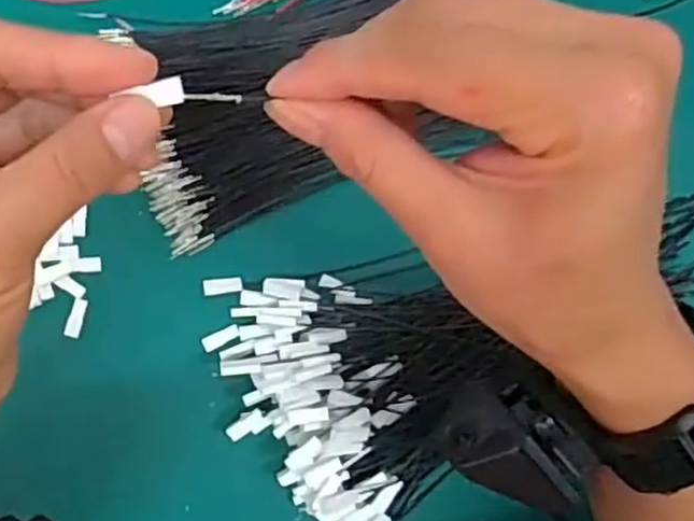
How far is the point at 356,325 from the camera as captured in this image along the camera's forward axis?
386 mm

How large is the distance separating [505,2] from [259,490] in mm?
258

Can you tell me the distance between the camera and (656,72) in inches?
7.38

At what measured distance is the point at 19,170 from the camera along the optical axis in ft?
0.614

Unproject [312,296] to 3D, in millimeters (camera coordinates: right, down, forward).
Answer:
(-19, 19, 387)

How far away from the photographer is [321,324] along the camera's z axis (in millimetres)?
385

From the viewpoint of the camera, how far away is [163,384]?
1.220ft

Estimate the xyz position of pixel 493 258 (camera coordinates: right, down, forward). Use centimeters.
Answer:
(3.6, 0.1, 20.7)

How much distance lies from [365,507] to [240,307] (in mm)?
117

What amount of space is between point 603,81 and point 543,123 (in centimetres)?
1.5

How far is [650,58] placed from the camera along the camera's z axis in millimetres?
190

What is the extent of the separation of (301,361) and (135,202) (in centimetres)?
11.9

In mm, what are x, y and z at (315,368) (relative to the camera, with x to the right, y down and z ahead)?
(-16, 51, 358)

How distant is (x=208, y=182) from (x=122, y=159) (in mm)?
194

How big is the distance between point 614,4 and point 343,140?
32.5 centimetres

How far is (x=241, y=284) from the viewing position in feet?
1.277

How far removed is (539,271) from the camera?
0.664 feet

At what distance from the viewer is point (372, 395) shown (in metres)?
0.377
